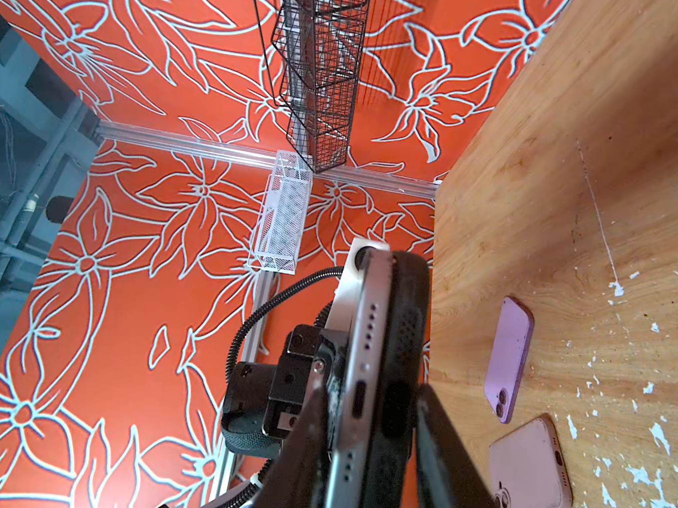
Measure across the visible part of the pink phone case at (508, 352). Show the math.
True size ≈ 14.5 cm
Edges: (494, 412), (520, 305)
Size in the image = √((520 − 494)² + (412 − 305)²) = 110 px
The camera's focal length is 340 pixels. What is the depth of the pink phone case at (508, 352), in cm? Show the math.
Depth = focal length × true size ÷ size in the image = 340 × 14.5 ÷ 110 = 44.8 cm
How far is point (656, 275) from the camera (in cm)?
27.3
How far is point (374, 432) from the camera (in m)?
0.081
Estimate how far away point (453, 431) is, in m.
0.075
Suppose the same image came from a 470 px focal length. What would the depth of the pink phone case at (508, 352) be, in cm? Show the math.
Depth = focal length × true size ÷ size in the image = 470 × 14.5 ÷ 110 = 62.0 cm
